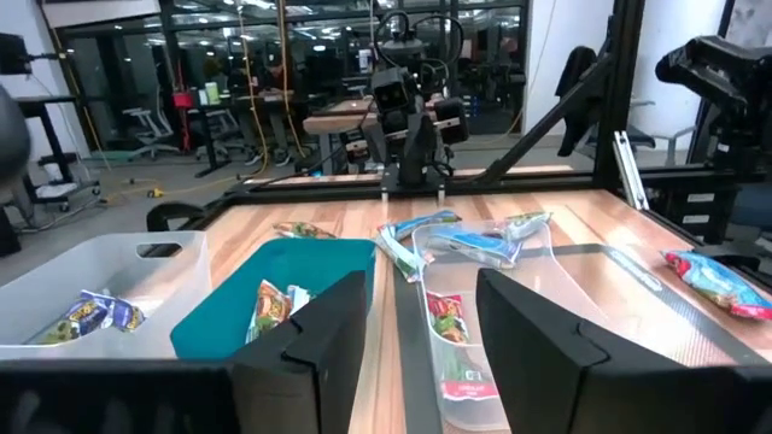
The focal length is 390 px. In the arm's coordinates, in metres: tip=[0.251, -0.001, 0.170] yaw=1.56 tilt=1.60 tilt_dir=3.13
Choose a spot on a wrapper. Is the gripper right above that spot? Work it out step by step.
Wrapper: pixel (717, 282)
Going straight down, the gripper lands: below the image
Gap right in the image ≈ 0.314 m
Gap up in the image ≈ 0.258 m
Image right, in the arm's axes = (cos(yaw), sin(yaw)) = (cos(1.56), sin(1.56)) = (0.011, 1.000)
Image up, in the arm's axes = (-sin(yaw), cos(yaw)) = (-1.000, 0.011)
Move = gap right · image right + gap up · image up = 0.314 · (0.011, 1.000) + 0.258 · (-1.000, 0.011) = (-0.255, 0.317) m
Goal = tip + move = (0.251, -0.001) + (-0.255, 0.317) = (-0.004, 0.316) m
Distance to move = √((-0.255)² + 0.317²) = 0.407 m
Lined up (within 0.02 m)? 0.407 ≥ 0.02, so no
